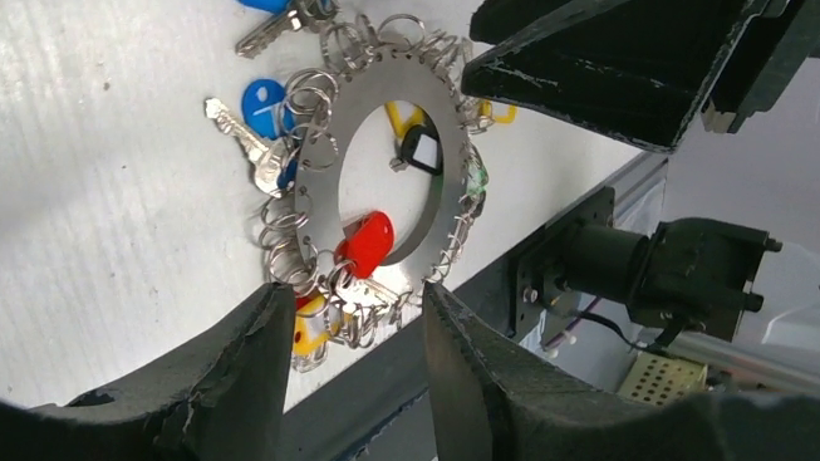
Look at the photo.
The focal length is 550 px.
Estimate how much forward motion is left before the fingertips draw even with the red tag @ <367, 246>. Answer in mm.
91

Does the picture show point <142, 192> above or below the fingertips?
above

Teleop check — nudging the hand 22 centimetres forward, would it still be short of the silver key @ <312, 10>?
no

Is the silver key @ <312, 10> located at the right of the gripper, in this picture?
no

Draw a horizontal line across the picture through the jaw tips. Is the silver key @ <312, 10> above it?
yes

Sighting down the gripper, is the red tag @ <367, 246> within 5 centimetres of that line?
no

